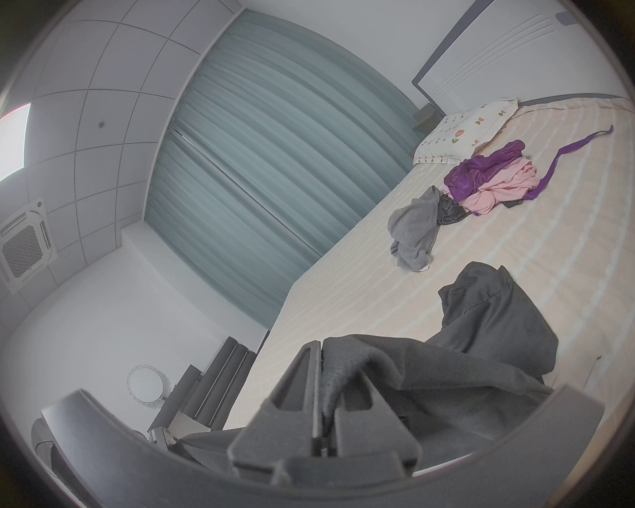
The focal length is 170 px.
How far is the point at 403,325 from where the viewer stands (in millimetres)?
367

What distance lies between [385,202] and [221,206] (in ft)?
5.689

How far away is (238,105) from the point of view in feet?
4.324

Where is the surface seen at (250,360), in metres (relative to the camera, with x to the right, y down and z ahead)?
(-0.953, 1.513, 2.174)

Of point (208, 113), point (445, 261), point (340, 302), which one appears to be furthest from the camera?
point (208, 113)

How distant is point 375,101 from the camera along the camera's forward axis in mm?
1166

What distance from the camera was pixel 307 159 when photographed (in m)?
1.488

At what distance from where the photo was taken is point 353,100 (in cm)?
119.3

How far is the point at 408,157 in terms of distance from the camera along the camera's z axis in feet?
4.387

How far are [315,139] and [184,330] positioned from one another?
2.941m

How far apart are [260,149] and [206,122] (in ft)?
2.538

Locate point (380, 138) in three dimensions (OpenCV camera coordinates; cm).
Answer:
(55.1, -101.5, 130.9)

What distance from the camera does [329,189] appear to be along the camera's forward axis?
1.581m

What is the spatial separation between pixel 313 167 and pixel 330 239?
733mm

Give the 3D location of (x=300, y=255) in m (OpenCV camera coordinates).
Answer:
(-0.194, 0.021, 1.945)

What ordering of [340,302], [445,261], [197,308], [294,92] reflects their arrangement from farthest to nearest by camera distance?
1. [197,308]
2. [294,92]
3. [340,302]
4. [445,261]

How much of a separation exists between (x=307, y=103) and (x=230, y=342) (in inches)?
117.41

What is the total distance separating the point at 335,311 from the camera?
2.233ft

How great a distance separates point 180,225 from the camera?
2069 millimetres

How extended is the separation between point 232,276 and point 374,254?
2118 mm

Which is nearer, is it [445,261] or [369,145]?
[445,261]

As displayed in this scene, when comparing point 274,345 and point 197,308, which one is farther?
point 197,308

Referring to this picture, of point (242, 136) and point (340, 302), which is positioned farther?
point (242, 136)
